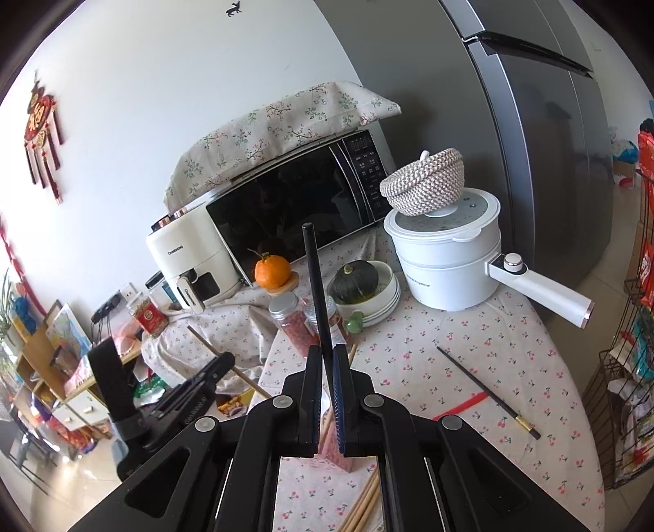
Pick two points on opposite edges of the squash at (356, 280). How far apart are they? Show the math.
True size ≈ 10.4 cm
Opposite edges: (342, 303), (369, 262)
Size in pixels = √((369 - 342)² + (303 - 262)²) = 49 px
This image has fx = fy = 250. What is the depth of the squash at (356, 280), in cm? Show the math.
Depth = focal length × true size / size in pixels = 250 × 10.4 / 49 = 53.1 cm
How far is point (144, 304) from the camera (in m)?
0.669
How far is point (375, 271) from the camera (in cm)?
52.5
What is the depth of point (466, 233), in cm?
33.8
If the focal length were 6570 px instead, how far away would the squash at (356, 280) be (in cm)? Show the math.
Depth = focal length × true size / size in pixels = 6570 × 10.4 / 49 = 1394.4 cm
